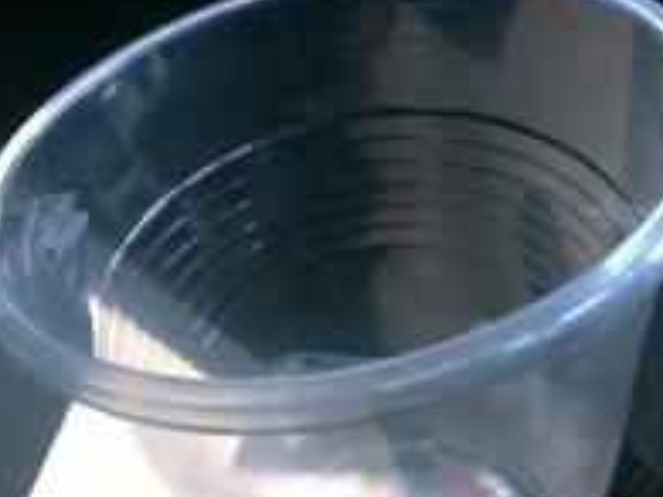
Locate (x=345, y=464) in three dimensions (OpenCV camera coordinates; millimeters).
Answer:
(1, 19, 66)

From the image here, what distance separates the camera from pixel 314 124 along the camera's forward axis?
0.136m

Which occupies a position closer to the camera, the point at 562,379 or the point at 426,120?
the point at 562,379

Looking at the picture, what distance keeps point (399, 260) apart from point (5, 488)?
9.2 centimetres

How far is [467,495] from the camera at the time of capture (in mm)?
74

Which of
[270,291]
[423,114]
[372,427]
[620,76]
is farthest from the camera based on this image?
[270,291]

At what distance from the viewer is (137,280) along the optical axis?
0.397ft

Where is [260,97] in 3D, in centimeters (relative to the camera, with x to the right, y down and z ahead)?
(-1.3, -2.7, 13.0)

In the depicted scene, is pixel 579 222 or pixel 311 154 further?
pixel 311 154

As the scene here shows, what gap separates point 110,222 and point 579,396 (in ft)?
0.237

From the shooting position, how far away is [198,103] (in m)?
0.124

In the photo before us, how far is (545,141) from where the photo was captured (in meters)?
0.109

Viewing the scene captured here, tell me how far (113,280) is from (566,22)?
7.4 cm

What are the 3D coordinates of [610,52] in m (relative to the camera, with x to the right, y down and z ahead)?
(0.034, -0.024, 0.092)

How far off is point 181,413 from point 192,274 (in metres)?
0.076

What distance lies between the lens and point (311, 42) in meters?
0.126

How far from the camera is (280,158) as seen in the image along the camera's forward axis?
138mm

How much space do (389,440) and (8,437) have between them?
43 mm

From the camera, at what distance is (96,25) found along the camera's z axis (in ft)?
3.582

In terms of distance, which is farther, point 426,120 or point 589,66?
point 426,120

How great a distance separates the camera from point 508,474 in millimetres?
74

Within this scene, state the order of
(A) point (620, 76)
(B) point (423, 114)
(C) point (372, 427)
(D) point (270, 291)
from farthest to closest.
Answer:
(D) point (270, 291), (B) point (423, 114), (A) point (620, 76), (C) point (372, 427)

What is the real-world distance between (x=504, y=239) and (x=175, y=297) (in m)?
0.059
